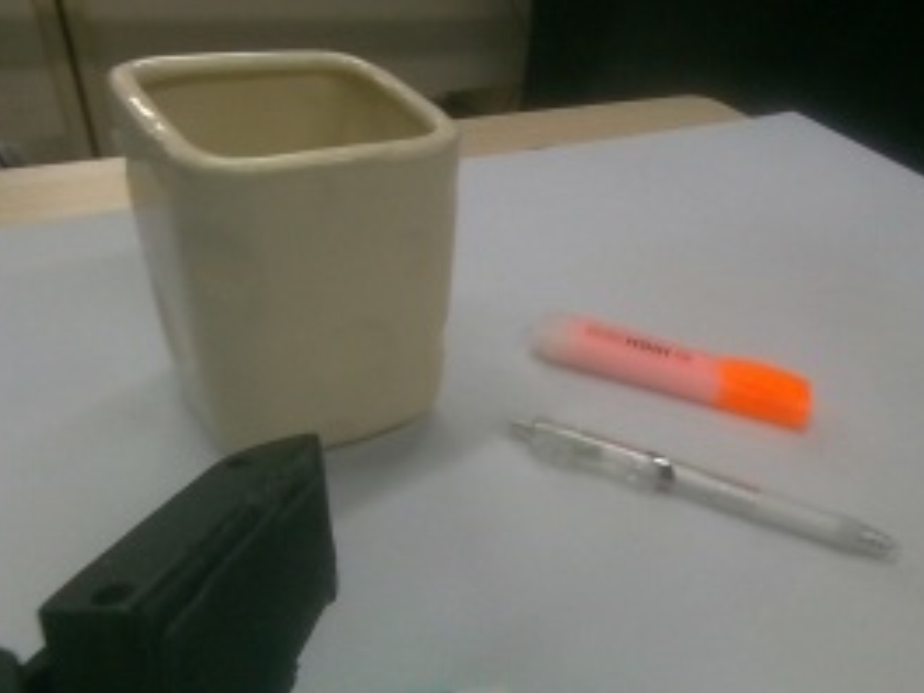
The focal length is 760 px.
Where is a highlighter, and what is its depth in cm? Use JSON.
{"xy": [743, 386], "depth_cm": 31.4}
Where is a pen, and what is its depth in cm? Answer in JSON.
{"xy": [561, 446], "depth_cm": 27.6}
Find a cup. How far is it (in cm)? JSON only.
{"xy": [243, 117], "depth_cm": 24.3}
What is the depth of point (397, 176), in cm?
20.7
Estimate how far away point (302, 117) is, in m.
0.254
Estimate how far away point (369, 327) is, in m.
0.233
